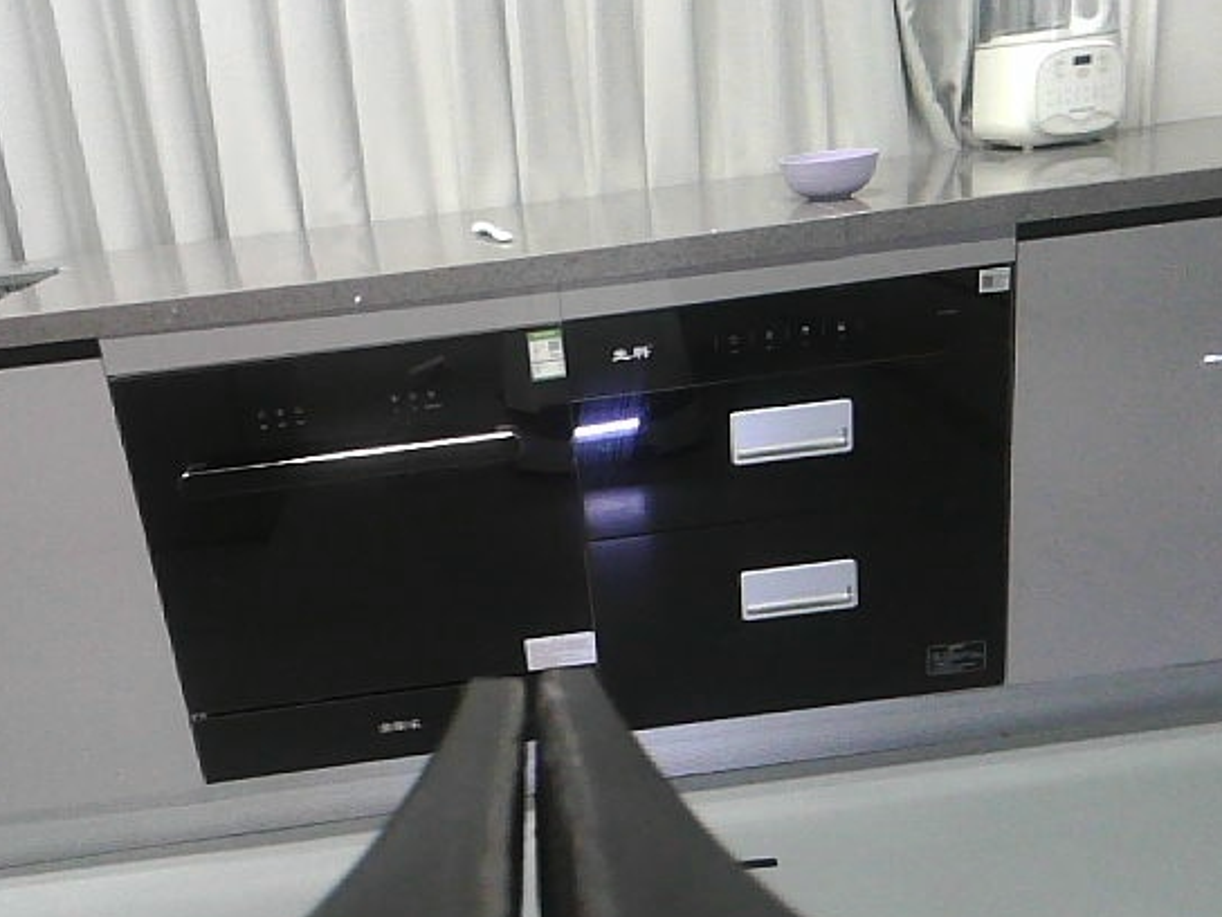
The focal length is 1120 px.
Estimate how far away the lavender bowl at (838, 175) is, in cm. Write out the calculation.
Physical size ≈ 11.7 cm
Edges: (785, 175), (874, 175)
Size in pixels = 874 - 785 = 89 px
Depth = focal length × physical size / size in pixels = 1120 × 11.7 / 89 = 147.2 cm
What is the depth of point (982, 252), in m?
1.43
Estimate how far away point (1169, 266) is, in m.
1.44
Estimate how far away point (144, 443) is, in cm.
145.8
